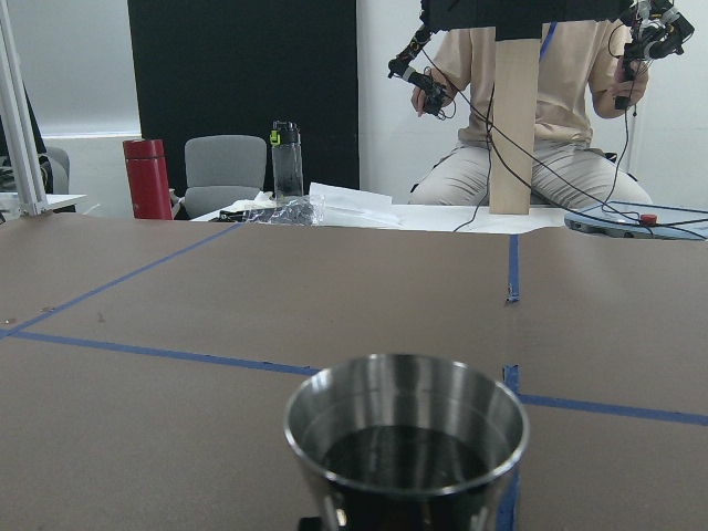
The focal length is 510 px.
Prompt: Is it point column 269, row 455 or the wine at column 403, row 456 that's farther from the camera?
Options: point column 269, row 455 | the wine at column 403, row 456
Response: point column 269, row 455

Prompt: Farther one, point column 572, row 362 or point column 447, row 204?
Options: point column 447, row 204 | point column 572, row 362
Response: point column 447, row 204

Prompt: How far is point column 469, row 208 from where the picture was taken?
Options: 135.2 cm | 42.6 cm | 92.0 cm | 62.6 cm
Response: 135.2 cm

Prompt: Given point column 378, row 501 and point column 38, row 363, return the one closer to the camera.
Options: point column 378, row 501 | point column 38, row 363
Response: point column 378, row 501

